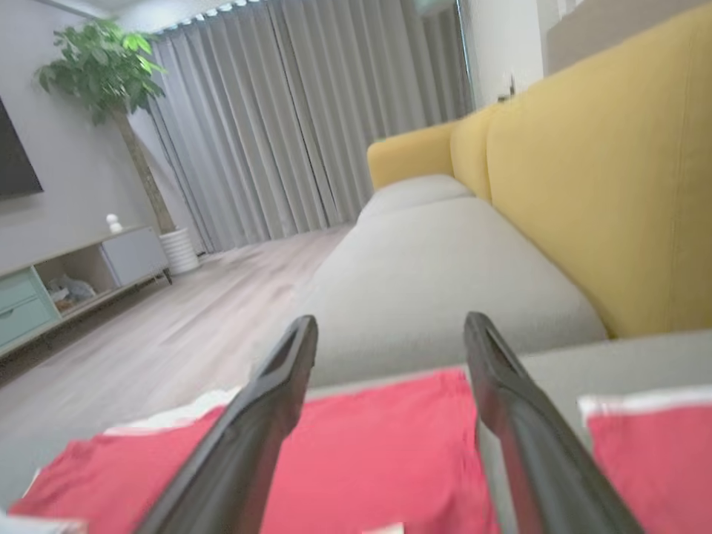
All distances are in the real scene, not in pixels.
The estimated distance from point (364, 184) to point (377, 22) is 4 ft.
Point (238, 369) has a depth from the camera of 4 ft.
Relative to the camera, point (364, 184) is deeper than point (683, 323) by 10 ft.
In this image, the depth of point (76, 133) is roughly 9 ft.
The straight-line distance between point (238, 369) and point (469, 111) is 10 ft.
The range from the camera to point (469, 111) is 11 ft.
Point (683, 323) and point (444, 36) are 11 ft apart.
